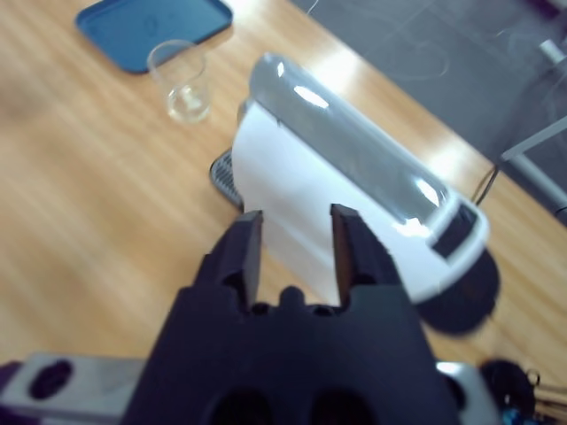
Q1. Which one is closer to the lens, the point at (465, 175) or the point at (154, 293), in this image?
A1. point at (154, 293)

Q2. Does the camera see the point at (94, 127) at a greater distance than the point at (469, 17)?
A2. Nope.

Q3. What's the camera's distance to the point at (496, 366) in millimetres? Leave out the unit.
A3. 382

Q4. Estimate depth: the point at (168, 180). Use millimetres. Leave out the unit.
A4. 381

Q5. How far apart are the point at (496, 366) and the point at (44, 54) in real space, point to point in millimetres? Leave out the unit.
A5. 845

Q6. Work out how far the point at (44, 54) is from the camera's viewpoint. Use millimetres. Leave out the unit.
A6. 399

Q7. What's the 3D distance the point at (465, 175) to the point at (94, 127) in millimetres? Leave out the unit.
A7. 622

